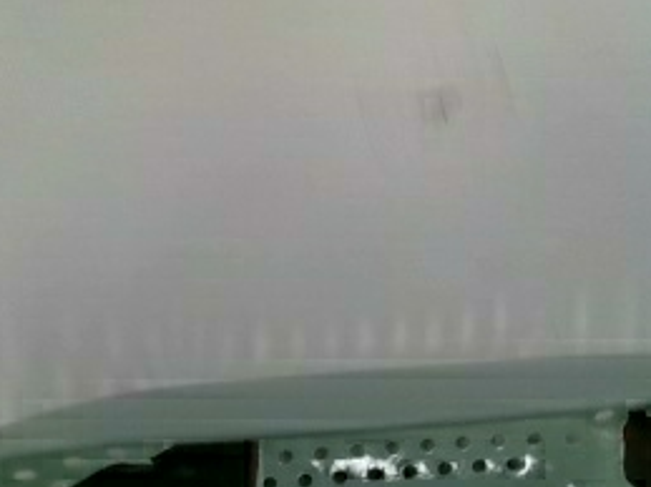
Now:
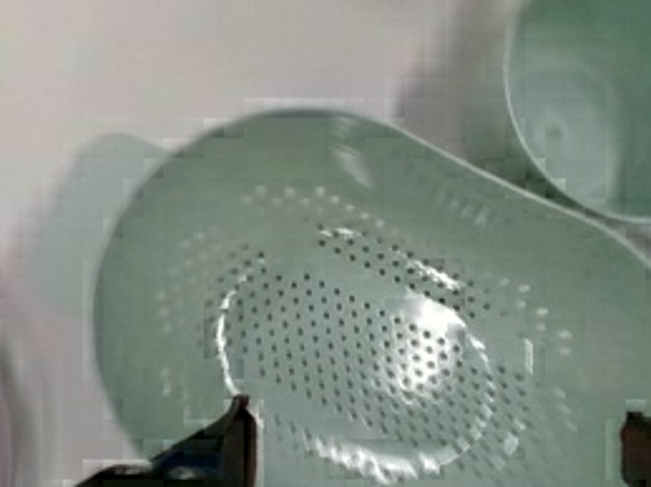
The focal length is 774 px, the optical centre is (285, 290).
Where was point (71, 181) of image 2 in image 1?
out of view
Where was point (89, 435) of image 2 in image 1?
out of view
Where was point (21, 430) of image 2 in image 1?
out of view
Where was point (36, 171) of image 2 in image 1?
out of view
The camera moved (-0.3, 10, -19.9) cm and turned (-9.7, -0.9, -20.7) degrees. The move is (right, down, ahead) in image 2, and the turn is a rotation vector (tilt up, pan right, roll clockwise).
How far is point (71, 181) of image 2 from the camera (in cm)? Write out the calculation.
In image 1: out of view, so can't triangulate
Estimated depth: about 39.4 cm
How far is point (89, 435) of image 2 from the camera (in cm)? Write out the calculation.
In image 1: out of view, so can't triangulate
Estimated depth: about 40.4 cm
